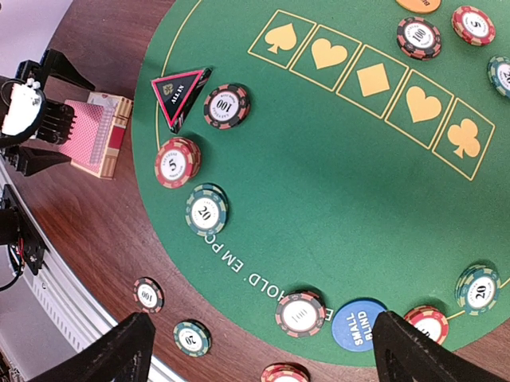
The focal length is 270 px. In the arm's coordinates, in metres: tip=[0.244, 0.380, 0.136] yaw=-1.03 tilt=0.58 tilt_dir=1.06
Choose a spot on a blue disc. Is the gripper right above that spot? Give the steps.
Blue disc: pixel (355, 320)
Going straight down, the gripper lands at: (310, 268)
Offset right in the picture ≈ 0.038 m
Offset up in the picture ≈ -0.044 m
Picture right, in the arm's axes = (cos(yaw), sin(yaw)) = (cos(-1.03), sin(-1.03)) = (0.515, -0.857)
Picture up, in the arm's axes = (-sin(yaw), cos(yaw)) = (0.857, 0.515)
Move = offset right * picture right + offset up * picture up = 0.038 * (0.515, -0.857) + (-0.044) * (0.857, 0.515) = (-0.018, -0.055) m
Target = tip + move = (0.244, 0.380) + (-0.018, -0.055) = (0.226, 0.325) m
Length of the move = sqrt((-0.018)^2 + (-0.055)^2) = 0.058 m
Lined up (within 0.02 m)? 0.058 >= 0.02, so no
